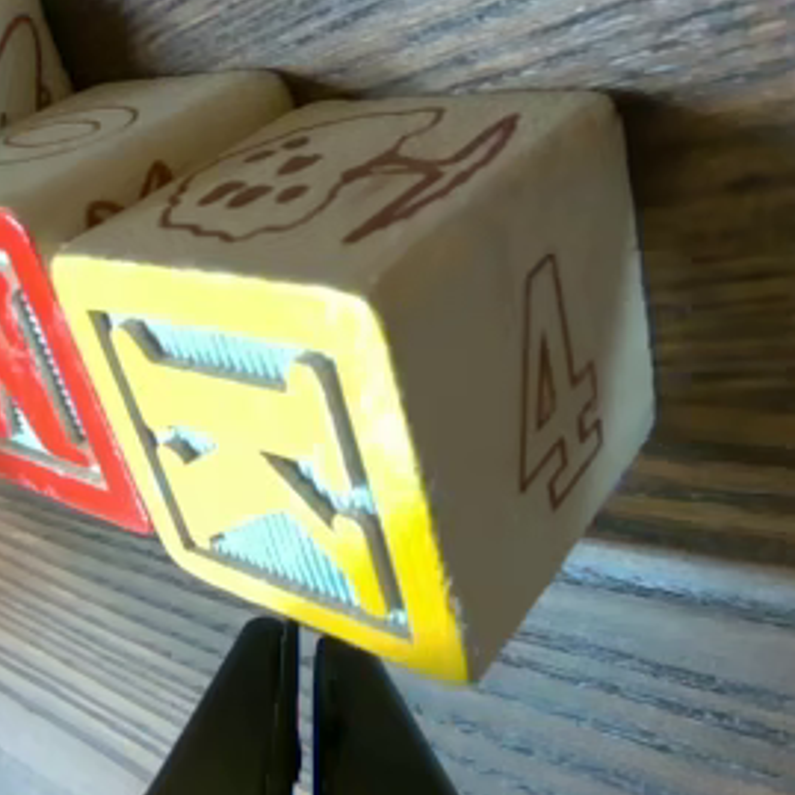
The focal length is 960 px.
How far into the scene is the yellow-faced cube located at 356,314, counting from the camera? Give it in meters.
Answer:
approx. 0.049 meters
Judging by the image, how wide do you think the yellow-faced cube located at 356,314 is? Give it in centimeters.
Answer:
approx. 4.0 centimeters
